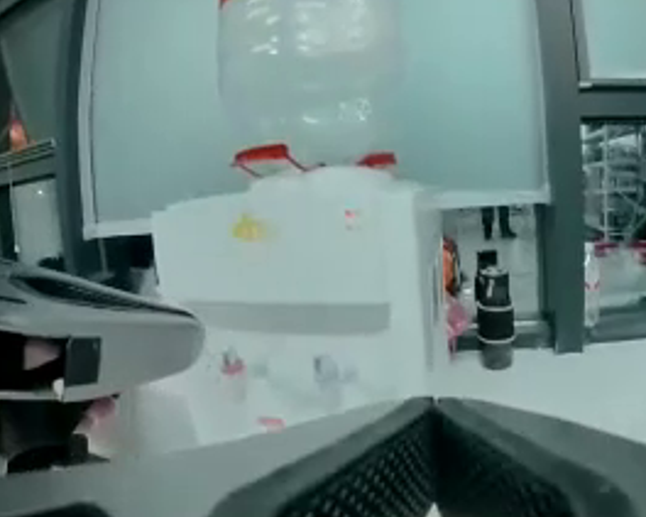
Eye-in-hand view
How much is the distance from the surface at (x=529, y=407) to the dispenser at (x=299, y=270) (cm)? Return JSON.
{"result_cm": 62}

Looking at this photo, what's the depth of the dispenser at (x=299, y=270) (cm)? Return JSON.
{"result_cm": 35}

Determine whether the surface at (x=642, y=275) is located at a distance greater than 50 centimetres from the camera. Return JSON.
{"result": true}

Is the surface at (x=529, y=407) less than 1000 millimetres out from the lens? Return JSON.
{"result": true}

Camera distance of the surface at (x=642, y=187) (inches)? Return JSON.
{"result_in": 38}

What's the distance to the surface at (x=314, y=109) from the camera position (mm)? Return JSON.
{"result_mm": 382}

